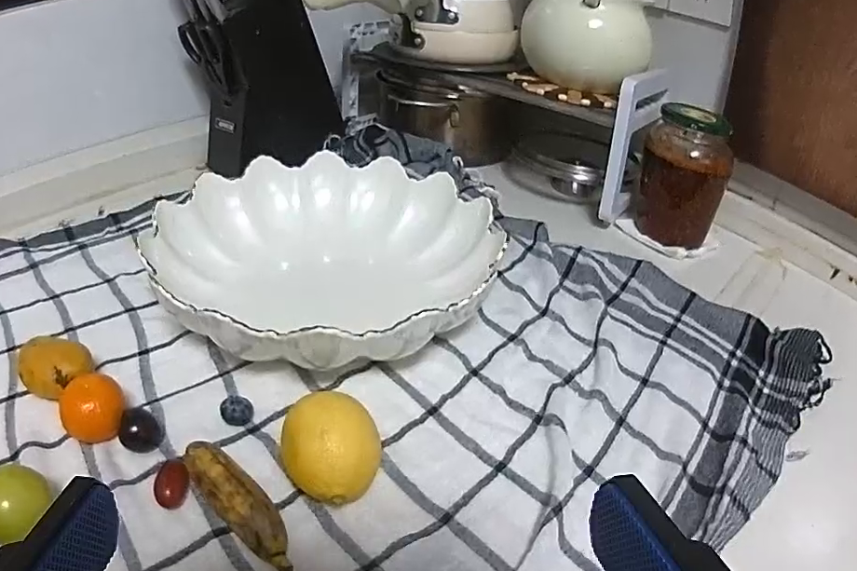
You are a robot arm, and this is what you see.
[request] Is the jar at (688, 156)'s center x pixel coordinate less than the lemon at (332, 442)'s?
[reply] no
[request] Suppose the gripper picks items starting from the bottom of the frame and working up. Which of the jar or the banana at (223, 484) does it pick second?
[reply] the jar
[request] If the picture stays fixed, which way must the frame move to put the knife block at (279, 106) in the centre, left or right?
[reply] left
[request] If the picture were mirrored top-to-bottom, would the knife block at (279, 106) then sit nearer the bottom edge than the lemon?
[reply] yes
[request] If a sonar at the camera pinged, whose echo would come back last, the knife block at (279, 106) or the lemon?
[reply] the knife block
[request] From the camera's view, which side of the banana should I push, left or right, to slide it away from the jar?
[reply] right
